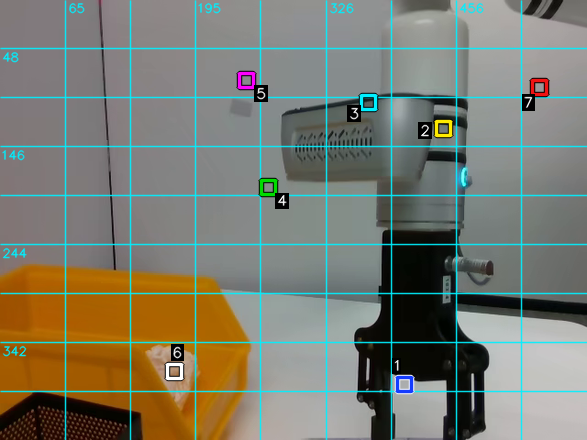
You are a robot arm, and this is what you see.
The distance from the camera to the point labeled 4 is 31.4 in.
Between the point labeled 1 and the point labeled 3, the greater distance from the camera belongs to the point labeled 1.
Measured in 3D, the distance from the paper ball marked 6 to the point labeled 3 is 11.8 in.
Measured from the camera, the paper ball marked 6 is 18.9 in away.
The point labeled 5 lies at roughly 30.1 in from the camera.
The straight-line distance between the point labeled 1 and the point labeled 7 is 82.6 in.
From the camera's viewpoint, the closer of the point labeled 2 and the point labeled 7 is the point labeled 2.
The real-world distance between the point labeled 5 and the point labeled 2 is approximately 19.5 in.
